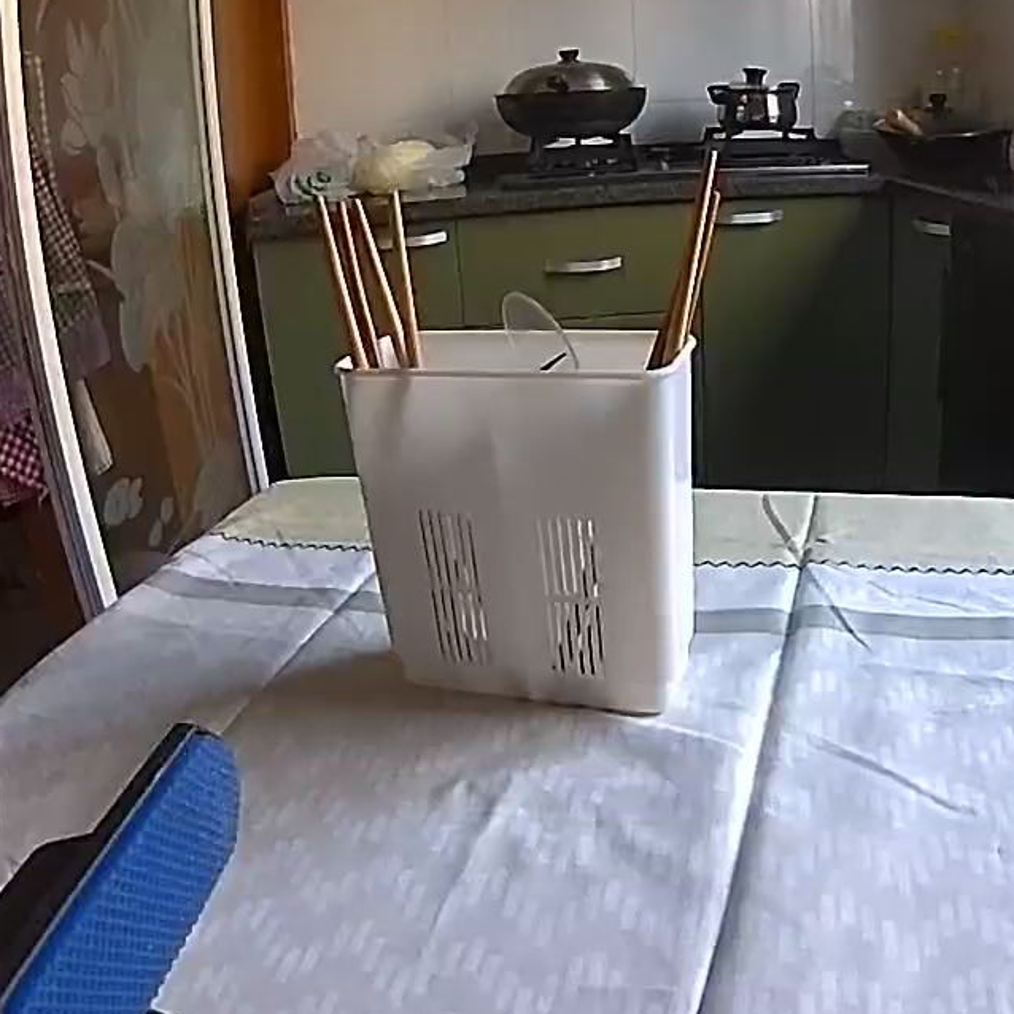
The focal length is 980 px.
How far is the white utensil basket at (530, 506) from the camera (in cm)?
42.1
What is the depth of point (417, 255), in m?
1.798
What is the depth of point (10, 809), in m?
0.354
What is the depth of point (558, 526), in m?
0.390
